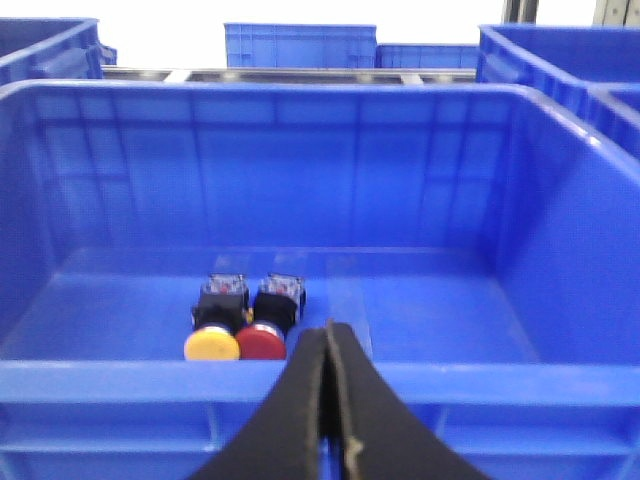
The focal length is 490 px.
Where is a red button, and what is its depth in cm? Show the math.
Location: (258, 344)
Edges: (238, 343), (283, 343)
Apparent size = 283 − 238 = 45 px
Real size ≈ 3.3 cm
Distance from the camera = focal length × real size / apparent size = 490 × 3.3 / 45 = 35.9 cm
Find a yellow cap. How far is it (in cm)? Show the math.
Location: (207, 344)
Edges: (185, 343), (237, 343)
Apparent size = 237 − 185 = 52 px
Real size ≈ 3.6 cm
Distance from the camera = focal length × real size / apparent size = 490 × 3.6 / 52 = 33.9 cm
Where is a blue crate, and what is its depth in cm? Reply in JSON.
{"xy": [458, 222], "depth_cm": 47.2}
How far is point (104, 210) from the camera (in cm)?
46.0
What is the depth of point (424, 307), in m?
0.418
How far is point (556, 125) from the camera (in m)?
0.353
